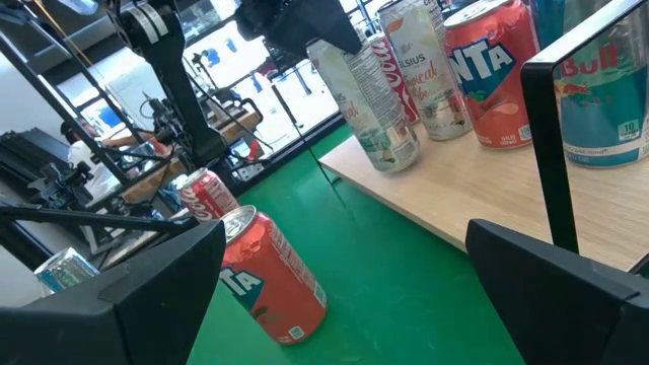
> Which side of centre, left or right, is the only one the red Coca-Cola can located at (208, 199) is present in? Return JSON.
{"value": "left"}
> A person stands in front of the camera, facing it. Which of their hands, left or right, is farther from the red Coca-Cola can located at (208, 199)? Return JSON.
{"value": "left"}
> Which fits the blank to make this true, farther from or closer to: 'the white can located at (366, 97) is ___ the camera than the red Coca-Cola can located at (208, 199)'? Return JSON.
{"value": "closer to"}
